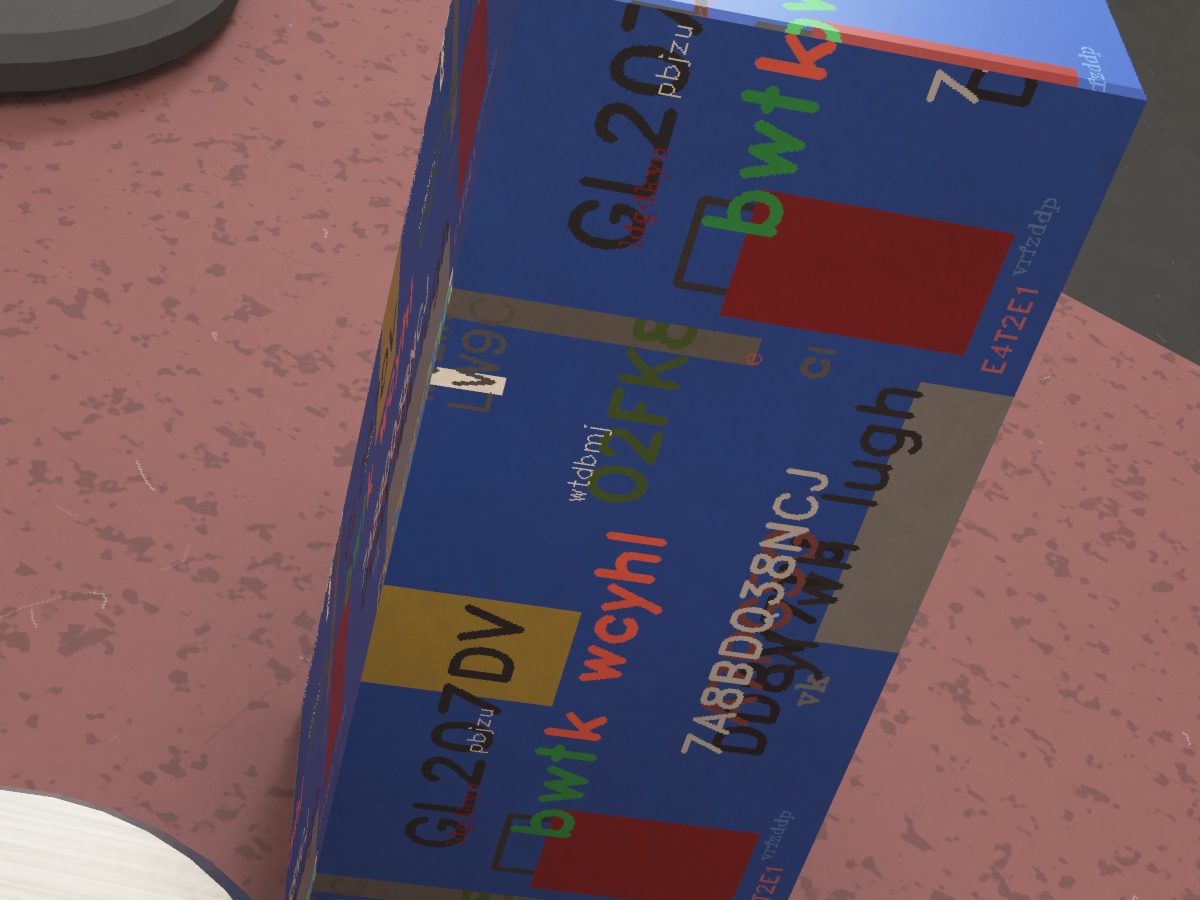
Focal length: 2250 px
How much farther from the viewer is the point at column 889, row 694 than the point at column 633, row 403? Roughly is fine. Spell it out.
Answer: nineteen centimetres
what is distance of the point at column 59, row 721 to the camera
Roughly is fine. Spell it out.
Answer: forty centimetres
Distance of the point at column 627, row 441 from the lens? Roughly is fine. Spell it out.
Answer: twenty-eight centimetres
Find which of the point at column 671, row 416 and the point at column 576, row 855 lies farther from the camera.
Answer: the point at column 576, row 855
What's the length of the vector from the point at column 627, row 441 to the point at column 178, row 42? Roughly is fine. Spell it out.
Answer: thirty-two centimetres
